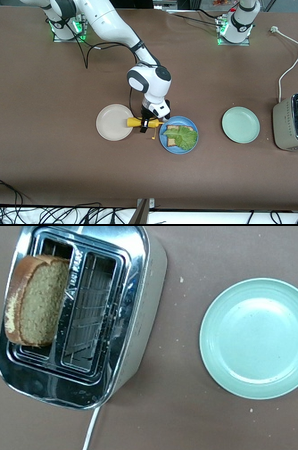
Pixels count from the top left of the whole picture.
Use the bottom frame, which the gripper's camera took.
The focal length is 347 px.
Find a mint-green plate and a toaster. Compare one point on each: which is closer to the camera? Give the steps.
Mint-green plate: pixel (262, 338), depth ≈ 57.8 cm
Toaster: pixel (79, 297), depth ≈ 41.0 cm
Comparison: 41.0 < 57.8
Closer: toaster
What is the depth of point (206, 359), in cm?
57.5
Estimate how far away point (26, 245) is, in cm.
39.2
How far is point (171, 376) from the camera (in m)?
0.603
